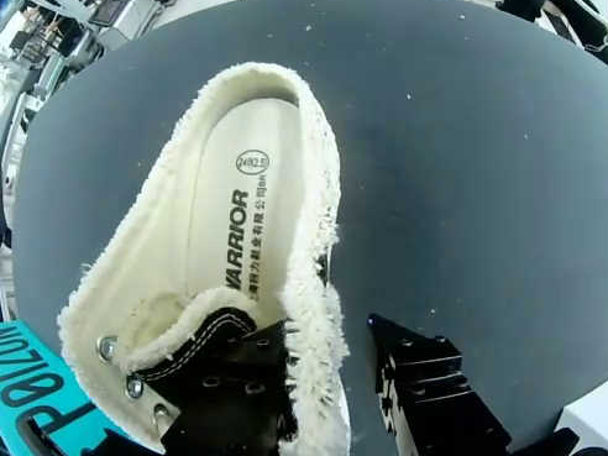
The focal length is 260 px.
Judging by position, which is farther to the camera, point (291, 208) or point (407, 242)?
point (407, 242)

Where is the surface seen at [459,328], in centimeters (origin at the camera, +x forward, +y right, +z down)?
(12.0, 8.6, 5.7)

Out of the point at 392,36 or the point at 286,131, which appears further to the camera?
the point at 392,36

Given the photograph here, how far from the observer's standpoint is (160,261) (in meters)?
0.096

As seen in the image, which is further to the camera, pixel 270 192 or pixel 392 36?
pixel 392 36

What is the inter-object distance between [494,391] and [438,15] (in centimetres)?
27.7

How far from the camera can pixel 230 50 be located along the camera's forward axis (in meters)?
0.157

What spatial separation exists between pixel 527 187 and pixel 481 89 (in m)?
0.071

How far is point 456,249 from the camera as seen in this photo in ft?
0.405

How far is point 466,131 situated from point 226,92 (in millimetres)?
133

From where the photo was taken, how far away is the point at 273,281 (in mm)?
106

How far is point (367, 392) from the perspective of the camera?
0.418 ft

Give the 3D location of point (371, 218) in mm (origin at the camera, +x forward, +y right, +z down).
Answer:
(133, 35, -5)

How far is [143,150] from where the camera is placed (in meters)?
0.164

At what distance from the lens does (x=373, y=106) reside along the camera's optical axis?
0.136 metres

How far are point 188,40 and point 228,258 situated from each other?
0.199 meters

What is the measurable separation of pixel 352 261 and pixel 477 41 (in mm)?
188

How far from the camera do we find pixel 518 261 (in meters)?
0.115

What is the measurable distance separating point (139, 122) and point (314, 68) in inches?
5.65

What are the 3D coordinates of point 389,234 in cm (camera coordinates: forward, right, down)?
(13.1, 4.4, 0.3)

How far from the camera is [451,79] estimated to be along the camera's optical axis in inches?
5.04
